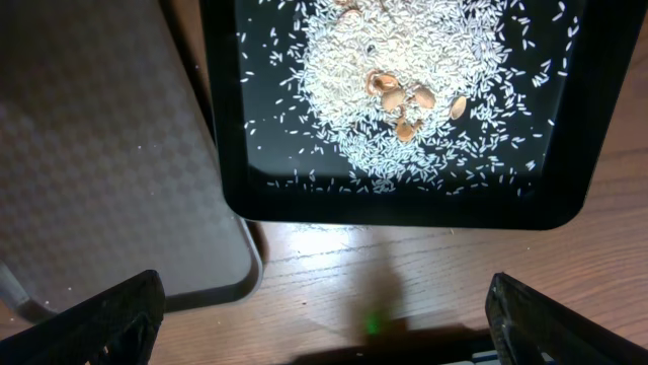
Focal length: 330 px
Say how far the tool tip is from the black tray near column 577, row 100.
[a] 0.14 meters [b] 0.26 meters
Answer: [b] 0.26 meters
